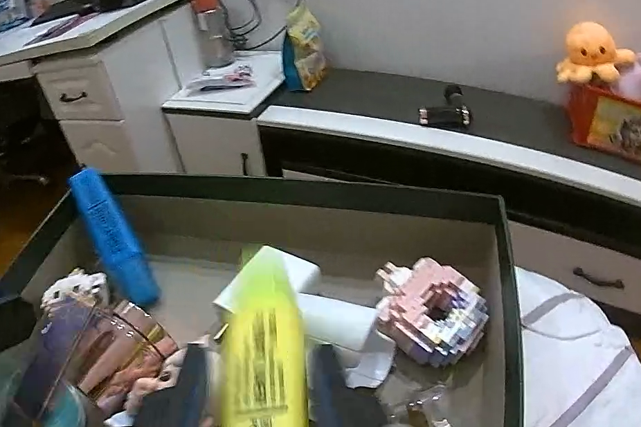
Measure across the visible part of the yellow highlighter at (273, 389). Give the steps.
Real size ~ 2.0 cm
Edge pixels: (223, 389), (306, 389)
Size in the image = 306 - 223 = 83 px
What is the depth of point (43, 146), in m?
1.954
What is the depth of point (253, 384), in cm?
9.7
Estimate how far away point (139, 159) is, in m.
1.157
